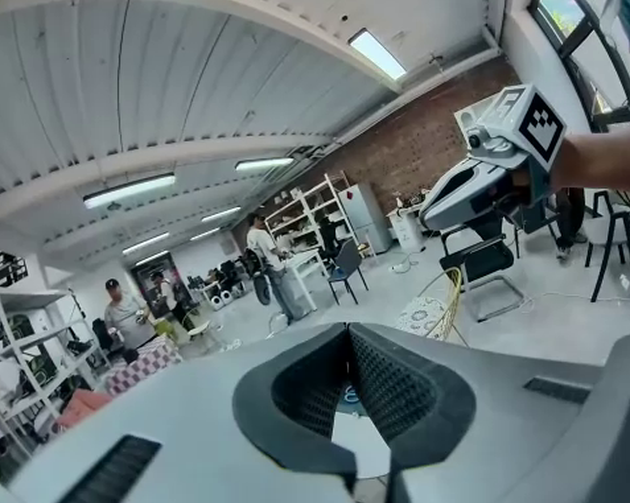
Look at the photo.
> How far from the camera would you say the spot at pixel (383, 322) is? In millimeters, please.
Somewhere near 2082 mm.
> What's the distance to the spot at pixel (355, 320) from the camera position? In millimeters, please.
I'd say 2400 mm.
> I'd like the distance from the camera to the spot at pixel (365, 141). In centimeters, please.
Somewhere near 390.7 cm.
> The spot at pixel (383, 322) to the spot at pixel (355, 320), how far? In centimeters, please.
roughly 40.6 cm
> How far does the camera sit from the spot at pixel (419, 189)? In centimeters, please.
Estimated at 361.1 cm.
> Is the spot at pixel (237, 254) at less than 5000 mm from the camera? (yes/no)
no
